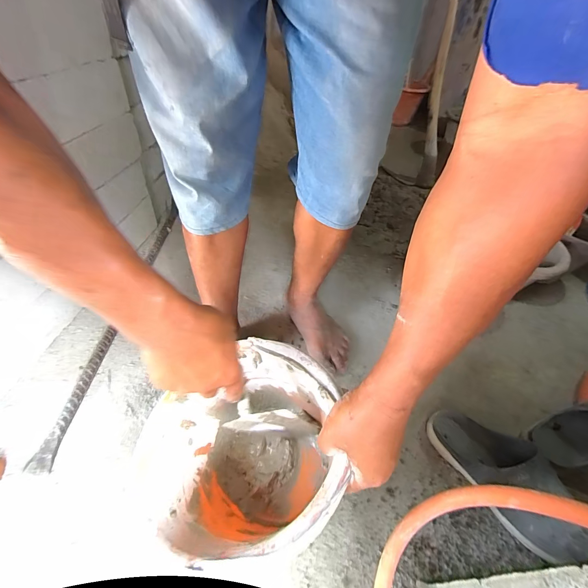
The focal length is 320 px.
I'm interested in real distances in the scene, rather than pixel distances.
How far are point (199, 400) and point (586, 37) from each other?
0.490m

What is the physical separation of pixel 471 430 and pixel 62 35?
99.2 cm

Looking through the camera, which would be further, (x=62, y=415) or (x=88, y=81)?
(x=88, y=81)

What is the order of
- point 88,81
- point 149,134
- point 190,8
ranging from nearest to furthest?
point 190,8, point 88,81, point 149,134

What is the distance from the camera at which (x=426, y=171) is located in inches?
47.82

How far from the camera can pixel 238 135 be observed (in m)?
0.413

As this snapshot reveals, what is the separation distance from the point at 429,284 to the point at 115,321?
0.242 meters

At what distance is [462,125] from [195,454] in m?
0.480

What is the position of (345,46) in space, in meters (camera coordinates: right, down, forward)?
(0.054, -0.259, 0.330)

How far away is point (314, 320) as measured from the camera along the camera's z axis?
655 mm

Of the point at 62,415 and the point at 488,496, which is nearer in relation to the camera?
the point at 488,496

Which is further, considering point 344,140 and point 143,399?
point 143,399

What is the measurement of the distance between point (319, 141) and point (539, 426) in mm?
615

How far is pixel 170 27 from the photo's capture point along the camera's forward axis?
0.330m

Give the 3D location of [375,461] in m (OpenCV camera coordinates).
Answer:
(0.073, 0.150, 0.283)

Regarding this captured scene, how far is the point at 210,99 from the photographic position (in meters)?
0.361

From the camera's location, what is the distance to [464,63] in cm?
145.2

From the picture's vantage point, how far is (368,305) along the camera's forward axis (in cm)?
76.9

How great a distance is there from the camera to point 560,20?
13.8 centimetres

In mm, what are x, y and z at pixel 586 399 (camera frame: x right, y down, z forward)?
(561, 202, 603)

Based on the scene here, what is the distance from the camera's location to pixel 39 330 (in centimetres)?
57.3

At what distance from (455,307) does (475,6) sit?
1808 millimetres

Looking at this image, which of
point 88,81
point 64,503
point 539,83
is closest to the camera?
point 539,83
